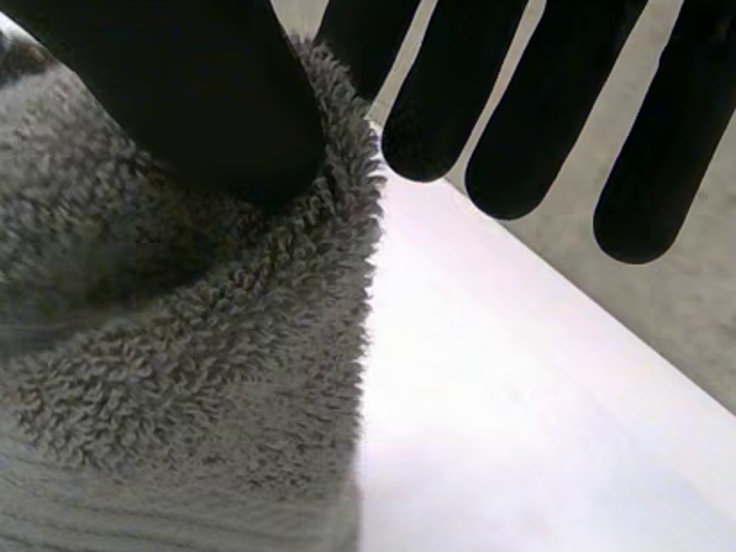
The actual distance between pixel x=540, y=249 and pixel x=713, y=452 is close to 11 in.
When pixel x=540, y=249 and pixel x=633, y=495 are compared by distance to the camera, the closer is pixel x=633, y=495.
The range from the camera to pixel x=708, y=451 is 23 in.
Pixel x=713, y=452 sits 23 in from the camera.
